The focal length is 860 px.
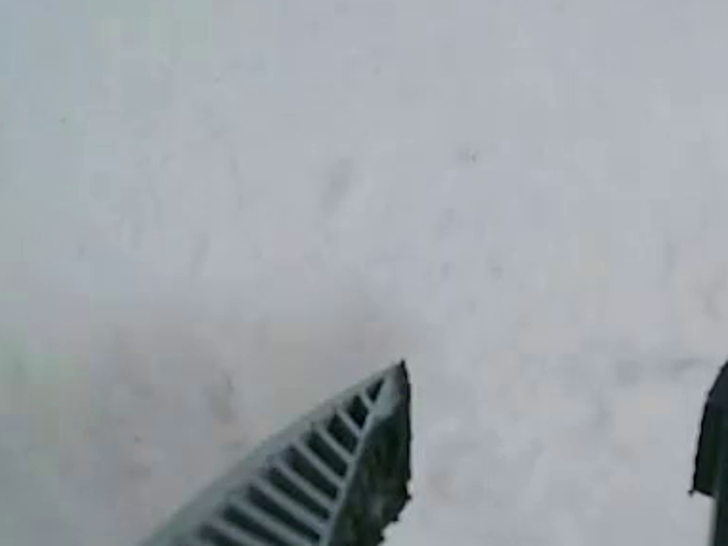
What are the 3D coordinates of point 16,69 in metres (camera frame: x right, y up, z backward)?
(-0.084, 0.050, -0.218)

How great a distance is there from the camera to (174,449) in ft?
0.592

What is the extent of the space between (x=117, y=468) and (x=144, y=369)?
2.0cm

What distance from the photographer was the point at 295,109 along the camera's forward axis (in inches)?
8.31

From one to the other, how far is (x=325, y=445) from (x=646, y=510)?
9.0 cm

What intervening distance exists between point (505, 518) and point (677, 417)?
4.2 centimetres

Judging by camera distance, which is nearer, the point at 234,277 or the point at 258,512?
the point at 258,512

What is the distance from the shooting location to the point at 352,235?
0.197 metres

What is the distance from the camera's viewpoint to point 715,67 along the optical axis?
212mm

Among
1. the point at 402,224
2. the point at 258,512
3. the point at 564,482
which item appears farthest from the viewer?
the point at 402,224

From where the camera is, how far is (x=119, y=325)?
0.628 feet

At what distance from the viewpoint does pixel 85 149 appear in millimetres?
209

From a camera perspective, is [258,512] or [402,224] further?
[402,224]

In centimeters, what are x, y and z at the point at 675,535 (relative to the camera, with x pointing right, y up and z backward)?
(6.2, -5.2, -16.9)

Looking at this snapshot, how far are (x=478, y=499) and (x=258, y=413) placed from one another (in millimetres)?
48

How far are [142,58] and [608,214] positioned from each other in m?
0.120

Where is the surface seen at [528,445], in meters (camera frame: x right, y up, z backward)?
(0.034, -0.036, -0.177)

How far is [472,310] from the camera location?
189 millimetres

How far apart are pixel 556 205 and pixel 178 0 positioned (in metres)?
0.110

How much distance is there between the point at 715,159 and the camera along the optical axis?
0.660 ft

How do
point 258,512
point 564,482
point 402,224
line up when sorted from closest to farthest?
point 258,512 < point 564,482 < point 402,224

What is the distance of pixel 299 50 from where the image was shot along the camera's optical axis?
0.715ft

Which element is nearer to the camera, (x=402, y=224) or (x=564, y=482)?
(x=564, y=482)
